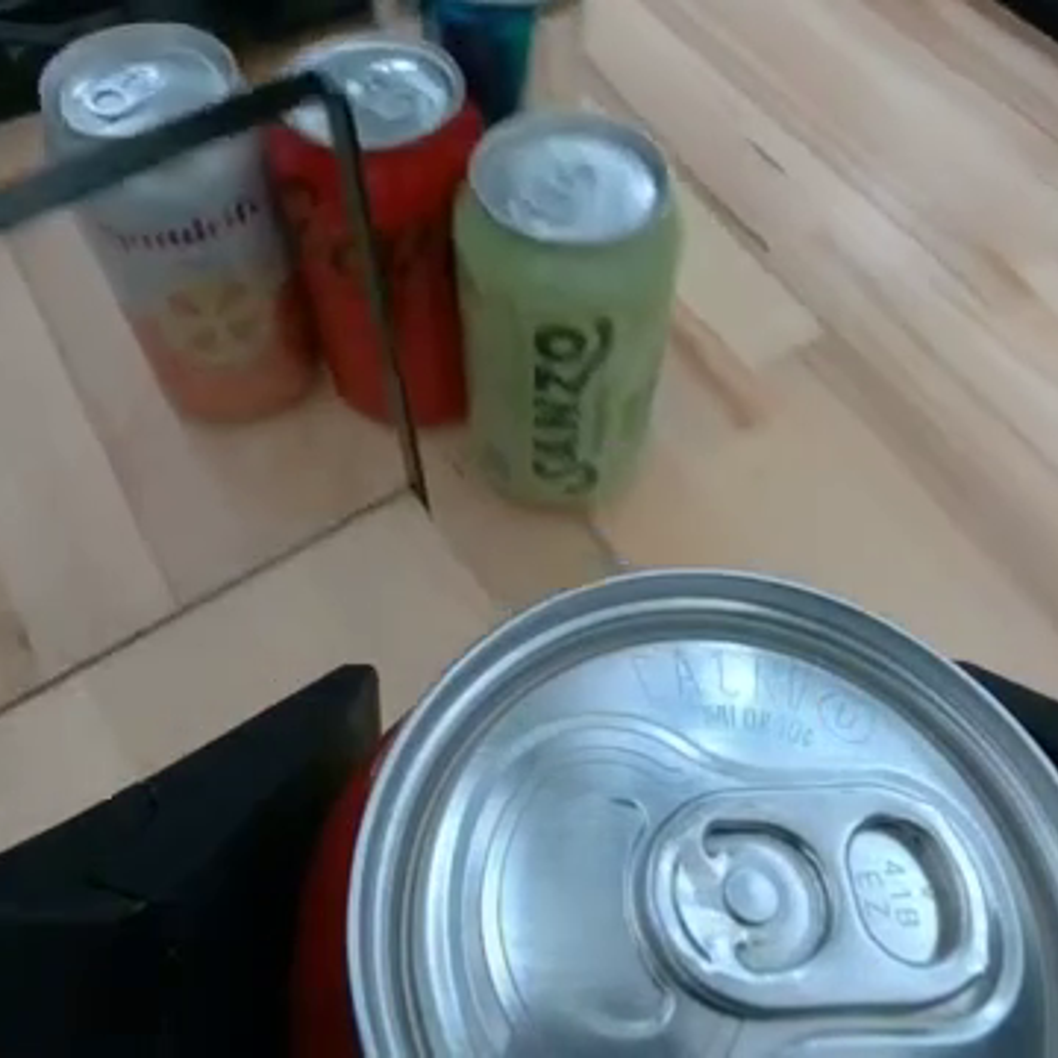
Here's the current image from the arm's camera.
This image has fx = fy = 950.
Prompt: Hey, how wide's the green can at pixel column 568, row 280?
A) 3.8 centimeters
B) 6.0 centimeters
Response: B)

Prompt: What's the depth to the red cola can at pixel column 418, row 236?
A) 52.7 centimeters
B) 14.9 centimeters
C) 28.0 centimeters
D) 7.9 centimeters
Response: C)

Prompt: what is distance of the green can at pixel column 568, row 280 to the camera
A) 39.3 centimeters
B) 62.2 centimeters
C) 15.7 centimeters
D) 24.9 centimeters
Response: D)

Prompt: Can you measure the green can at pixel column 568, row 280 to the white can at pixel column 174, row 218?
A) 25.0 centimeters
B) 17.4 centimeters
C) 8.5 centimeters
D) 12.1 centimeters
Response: D)

